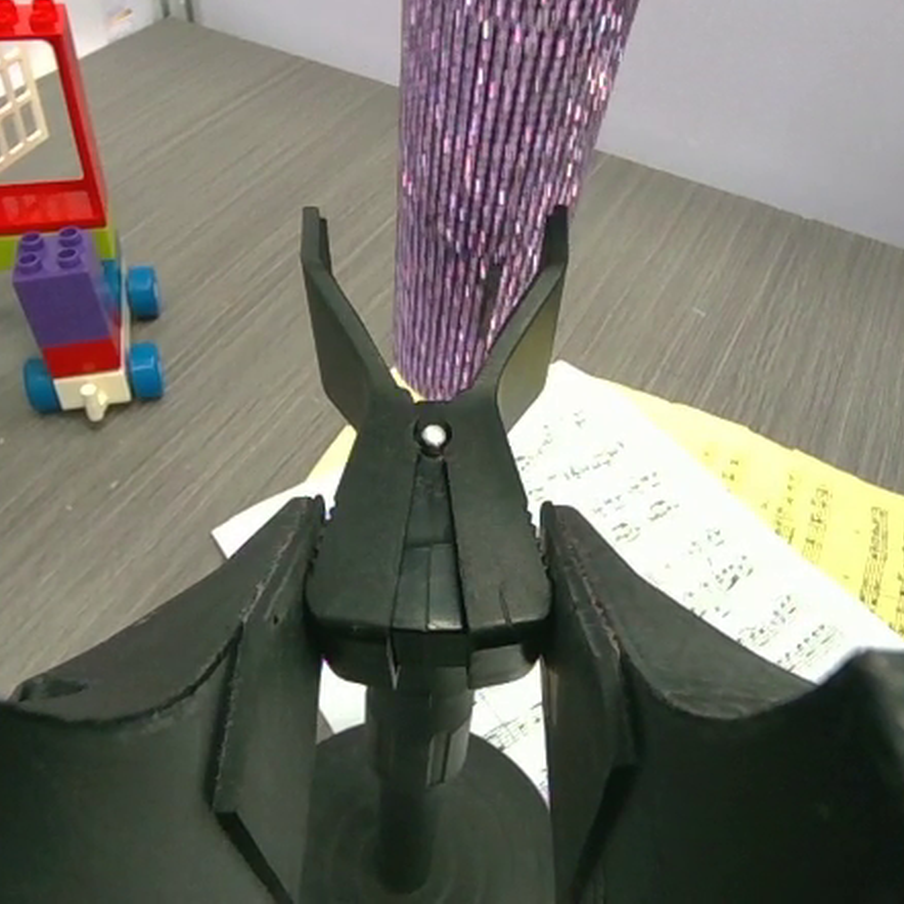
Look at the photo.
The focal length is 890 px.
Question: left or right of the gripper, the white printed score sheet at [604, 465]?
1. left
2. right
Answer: 2

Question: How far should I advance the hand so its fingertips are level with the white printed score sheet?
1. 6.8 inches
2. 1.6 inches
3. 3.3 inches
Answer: 1

